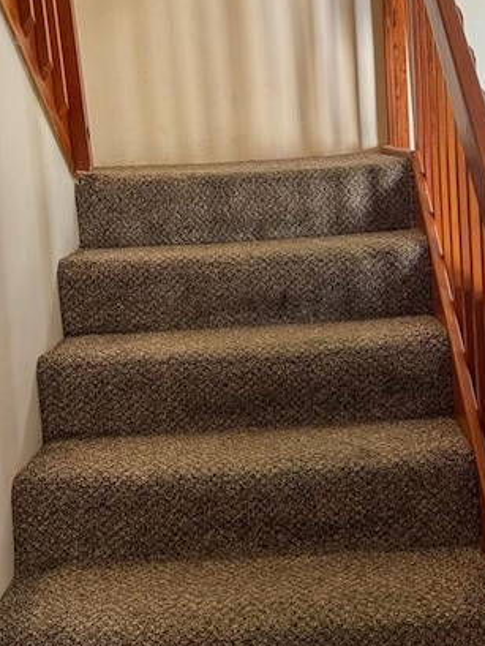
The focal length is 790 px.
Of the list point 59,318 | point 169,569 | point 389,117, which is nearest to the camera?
point 169,569

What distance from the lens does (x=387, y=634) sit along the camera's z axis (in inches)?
55.6

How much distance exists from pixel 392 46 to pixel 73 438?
173 cm

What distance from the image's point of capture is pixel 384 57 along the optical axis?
278 cm

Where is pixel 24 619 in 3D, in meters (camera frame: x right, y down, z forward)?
(-0.39, 0.52, 1.48)

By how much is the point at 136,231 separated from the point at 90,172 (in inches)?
8.6

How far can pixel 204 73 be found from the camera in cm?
284

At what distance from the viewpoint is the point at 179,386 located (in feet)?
5.94

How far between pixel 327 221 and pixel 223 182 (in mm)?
323

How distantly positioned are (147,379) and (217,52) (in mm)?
1515

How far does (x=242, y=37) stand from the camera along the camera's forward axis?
282 centimetres

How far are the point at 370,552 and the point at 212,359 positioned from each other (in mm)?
529

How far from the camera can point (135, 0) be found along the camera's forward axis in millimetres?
2778

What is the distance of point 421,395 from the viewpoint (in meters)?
1.80

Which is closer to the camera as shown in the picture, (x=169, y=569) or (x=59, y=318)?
(x=169, y=569)

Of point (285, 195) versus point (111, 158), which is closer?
point (285, 195)

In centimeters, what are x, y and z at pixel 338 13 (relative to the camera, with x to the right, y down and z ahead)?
(35, -114, 280)

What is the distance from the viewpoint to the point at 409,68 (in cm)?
235

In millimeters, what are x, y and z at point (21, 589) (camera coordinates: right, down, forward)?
(-420, 505, 1582)

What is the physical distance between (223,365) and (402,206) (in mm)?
789

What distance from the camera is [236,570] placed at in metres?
1.59

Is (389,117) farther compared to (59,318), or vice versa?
(389,117)

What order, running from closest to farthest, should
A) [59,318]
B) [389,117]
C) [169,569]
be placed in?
[169,569] < [59,318] < [389,117]
